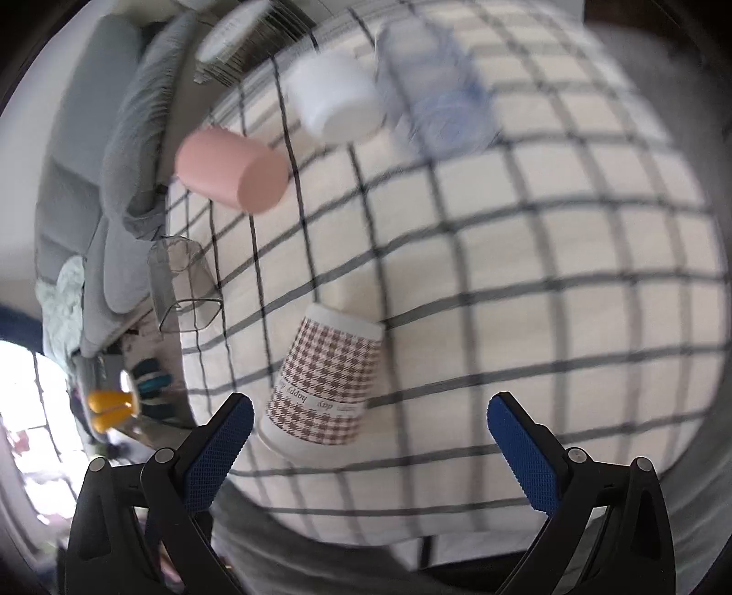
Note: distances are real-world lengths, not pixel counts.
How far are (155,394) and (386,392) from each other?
1566 mm

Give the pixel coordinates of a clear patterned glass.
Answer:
[439,92]

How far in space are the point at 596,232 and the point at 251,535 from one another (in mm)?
451

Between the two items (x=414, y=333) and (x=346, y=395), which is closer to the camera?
(x=346, y=395)

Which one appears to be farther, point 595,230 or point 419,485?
point 419,485

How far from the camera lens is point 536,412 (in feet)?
0.500

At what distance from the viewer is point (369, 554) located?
0.211 metres

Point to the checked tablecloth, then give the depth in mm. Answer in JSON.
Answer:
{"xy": [526, 284], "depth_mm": 155}

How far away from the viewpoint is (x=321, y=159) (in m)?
0.215

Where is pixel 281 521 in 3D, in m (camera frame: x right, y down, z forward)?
(-0.102, 0.246, 0.258)

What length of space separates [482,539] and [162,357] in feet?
5.400

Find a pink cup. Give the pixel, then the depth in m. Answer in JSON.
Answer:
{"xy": [234, 172], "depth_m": 0.185}

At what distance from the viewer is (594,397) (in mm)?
134

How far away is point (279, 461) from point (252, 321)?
14.3 cm

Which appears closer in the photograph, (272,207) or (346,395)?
(346,395)

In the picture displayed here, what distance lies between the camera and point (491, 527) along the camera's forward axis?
16.1 centimetres

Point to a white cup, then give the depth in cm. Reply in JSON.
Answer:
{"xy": [336, 96], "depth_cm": 14.5}

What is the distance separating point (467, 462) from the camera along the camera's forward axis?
172mm

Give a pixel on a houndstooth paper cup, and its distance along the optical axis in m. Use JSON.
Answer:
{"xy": [327, 382], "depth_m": 0.162}

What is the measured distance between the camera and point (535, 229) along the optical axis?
151 millimetres

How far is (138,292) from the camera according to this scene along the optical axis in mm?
696

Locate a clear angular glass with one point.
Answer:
(183, 284)

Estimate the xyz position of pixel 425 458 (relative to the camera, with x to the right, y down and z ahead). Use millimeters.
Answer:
(43, 106, 185)
